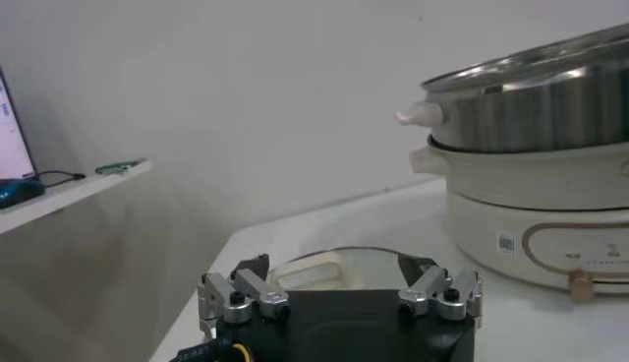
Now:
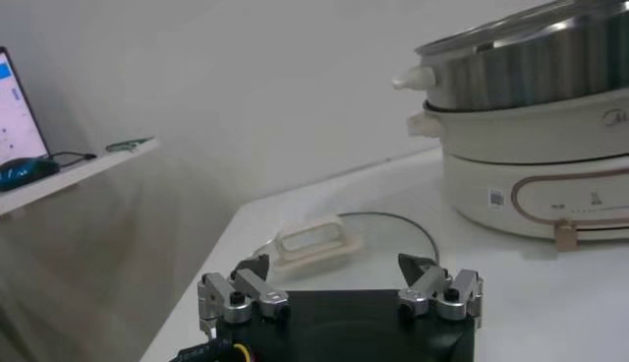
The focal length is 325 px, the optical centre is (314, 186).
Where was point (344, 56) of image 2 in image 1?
[345, 85]
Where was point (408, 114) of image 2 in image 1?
[411, 147]
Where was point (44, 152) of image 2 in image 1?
[30, 171]
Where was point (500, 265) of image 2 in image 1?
[511, 315]
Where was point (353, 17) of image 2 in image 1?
[355, 47]
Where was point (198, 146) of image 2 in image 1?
[192, 168]
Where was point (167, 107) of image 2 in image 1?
[163, 129]
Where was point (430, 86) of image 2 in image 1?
[437, 123]
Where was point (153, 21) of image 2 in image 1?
[154, 42]
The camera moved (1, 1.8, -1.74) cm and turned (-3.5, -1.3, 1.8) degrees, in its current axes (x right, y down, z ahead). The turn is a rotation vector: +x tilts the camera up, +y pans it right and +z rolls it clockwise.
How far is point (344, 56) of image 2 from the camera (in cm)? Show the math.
Match in image 1: (345, 85)
Lens distortion: small
With the camera's turn undone = (345, 85) rotated by (3.5, 1.3, -1.8) degrees = (350, 61)
Disparity in x = 350 - 344 = 6 px, too small to triangulate
Depth by eye ≈ 66.5 cm
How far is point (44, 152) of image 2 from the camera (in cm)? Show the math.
Match in image 1: (30, 171)
Lens distortion: small
With the camera's turn undone = (30, 171) rotated by (3.5, 1.3, -1.8) degrees = (41, 160)
Disparity in y = 160 - 152 = 8 px, too small to triangulate
Depth by eye ≈ 67.2 cm
